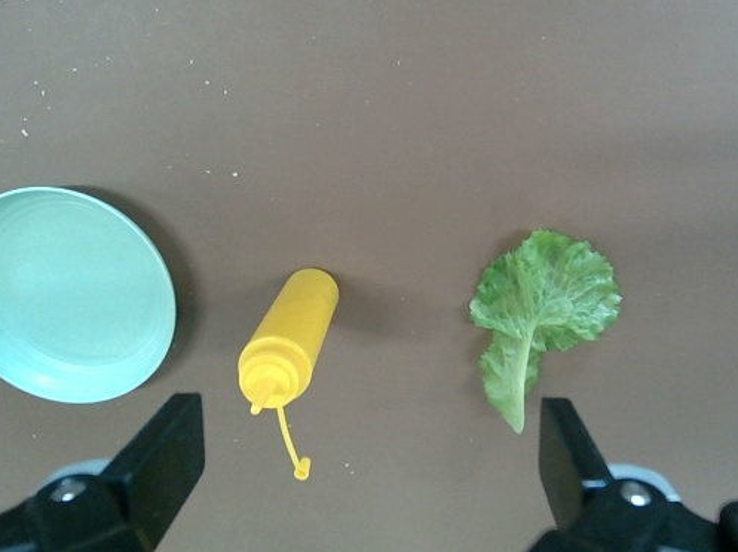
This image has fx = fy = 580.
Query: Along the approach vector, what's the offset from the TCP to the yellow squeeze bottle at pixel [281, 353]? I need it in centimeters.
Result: 18.9 centimeters
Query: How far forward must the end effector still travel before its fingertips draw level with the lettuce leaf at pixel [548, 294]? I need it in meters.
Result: 0.309 meters
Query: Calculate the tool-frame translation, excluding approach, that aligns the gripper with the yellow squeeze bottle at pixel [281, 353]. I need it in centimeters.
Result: left by 7.1 centimeters; down by 5.8 centimeters
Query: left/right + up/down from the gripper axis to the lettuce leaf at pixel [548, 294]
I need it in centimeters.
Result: right by 12.4 centimeters; down by 5.4 centimeters
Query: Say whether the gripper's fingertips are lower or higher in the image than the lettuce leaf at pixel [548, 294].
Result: lower
